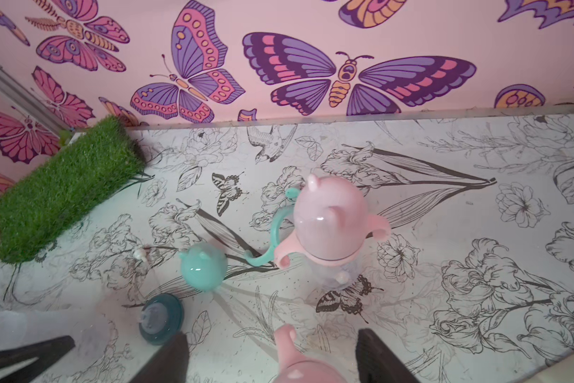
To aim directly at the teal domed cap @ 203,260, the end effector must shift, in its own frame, down.
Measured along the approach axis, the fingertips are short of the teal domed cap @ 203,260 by 8.5 inches.
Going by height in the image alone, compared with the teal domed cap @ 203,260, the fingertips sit lower.
